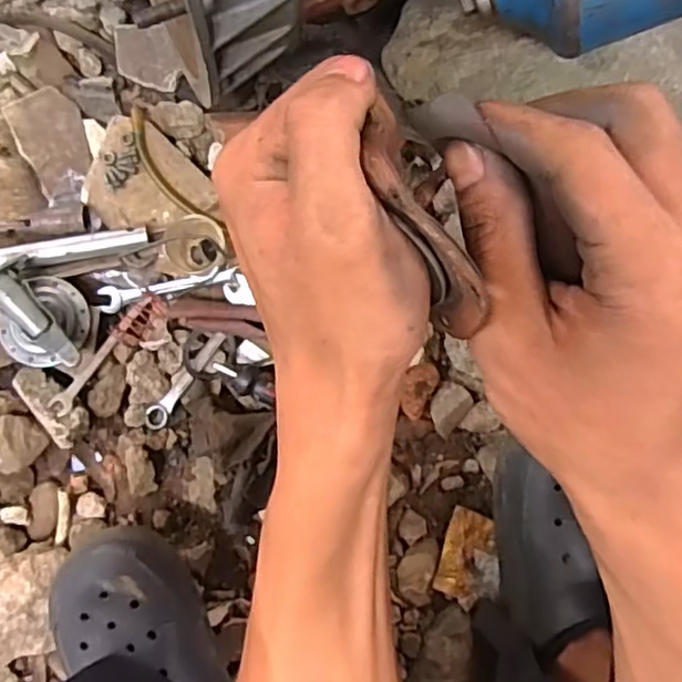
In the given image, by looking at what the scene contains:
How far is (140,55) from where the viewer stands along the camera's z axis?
610 millimetres

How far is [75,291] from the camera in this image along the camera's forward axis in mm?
591

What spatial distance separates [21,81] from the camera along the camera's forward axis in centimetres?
61.2

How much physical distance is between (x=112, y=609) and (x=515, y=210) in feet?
1.50

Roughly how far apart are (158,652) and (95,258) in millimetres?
324

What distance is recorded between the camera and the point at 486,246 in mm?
198

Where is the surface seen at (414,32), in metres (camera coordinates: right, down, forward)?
(0.057, -0.242, 0.507)

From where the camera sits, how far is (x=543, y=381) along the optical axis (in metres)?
0.20

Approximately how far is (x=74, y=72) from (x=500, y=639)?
2.060 ft

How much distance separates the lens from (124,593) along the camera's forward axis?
0.52m

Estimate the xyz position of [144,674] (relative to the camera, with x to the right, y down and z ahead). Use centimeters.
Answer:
(-14.2, 23.5, 50.9)

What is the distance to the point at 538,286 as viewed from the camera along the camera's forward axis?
0.652ft

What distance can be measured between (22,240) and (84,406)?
0.532 ft

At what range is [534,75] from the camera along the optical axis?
1.462 feet

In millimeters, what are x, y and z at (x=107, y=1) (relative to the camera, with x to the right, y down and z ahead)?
(-231, -337, 627)

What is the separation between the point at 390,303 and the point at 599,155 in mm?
66

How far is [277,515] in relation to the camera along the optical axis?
234 millimetres

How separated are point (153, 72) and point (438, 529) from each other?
49.4 cm
